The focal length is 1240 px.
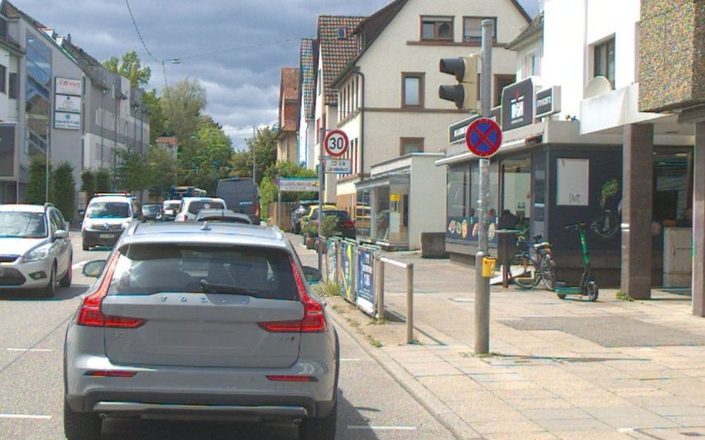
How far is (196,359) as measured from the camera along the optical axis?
746 centimetres

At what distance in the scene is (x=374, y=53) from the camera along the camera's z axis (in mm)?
56994

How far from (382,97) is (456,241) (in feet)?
77.4

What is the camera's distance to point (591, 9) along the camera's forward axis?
3232cm

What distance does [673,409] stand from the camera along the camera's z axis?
9.99 m

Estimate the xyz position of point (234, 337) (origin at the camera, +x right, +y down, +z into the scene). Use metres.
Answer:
(-0.72, 0.68, 7.53)

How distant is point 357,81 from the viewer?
193 ft

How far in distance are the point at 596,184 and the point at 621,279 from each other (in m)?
1.86

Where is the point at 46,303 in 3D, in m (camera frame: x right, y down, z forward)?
(-4.82, 1.26, 19.17)

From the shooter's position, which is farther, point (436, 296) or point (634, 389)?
point (436, 296)

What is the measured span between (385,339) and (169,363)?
26.5 feet

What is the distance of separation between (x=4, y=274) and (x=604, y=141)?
1190 cm

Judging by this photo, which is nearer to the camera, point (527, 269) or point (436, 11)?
point (527, 269)

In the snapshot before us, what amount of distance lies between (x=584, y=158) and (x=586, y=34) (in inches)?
330

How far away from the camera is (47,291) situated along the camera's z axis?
21068 millimetres

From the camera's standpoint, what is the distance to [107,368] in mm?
7345

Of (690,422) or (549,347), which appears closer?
(690,422)

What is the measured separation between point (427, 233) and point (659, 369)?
2674cm

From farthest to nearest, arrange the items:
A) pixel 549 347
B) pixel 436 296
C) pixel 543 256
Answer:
pixel 543 256, pixel 436 296, pixel 549 347

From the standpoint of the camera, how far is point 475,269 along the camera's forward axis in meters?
31.2

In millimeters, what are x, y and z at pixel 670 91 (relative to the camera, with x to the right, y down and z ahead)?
(4551, -1766, 18192)

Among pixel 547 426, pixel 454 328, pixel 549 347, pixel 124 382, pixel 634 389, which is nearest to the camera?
pixel 124 382

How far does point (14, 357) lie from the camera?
12596 mm
